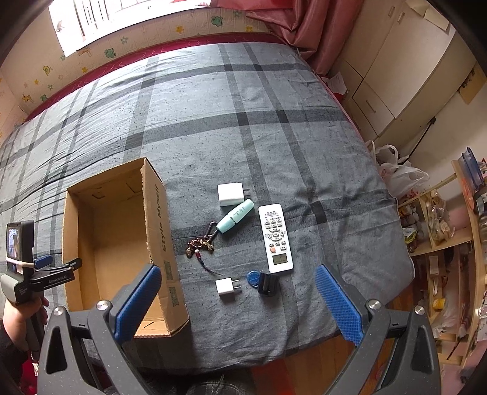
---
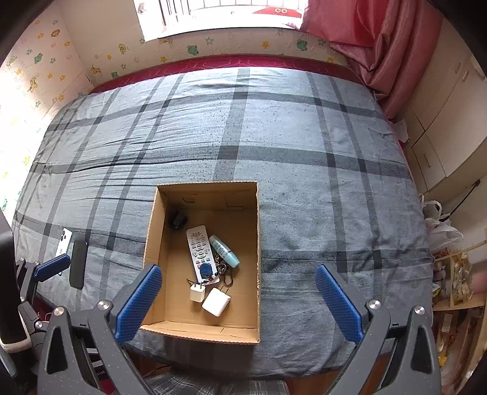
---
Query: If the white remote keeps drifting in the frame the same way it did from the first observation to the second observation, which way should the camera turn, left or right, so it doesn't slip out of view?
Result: left
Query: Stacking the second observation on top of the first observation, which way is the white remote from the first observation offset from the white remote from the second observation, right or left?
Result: right
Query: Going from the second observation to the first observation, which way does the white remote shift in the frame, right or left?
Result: right
